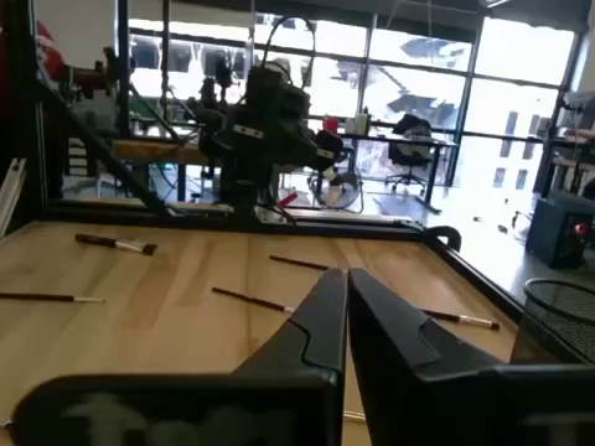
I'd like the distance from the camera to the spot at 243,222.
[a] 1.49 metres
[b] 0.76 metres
b
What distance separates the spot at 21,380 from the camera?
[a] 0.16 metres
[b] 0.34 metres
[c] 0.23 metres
b
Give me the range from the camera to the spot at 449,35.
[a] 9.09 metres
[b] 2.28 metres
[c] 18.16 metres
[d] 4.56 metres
d
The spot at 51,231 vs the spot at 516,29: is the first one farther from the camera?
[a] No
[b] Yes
a
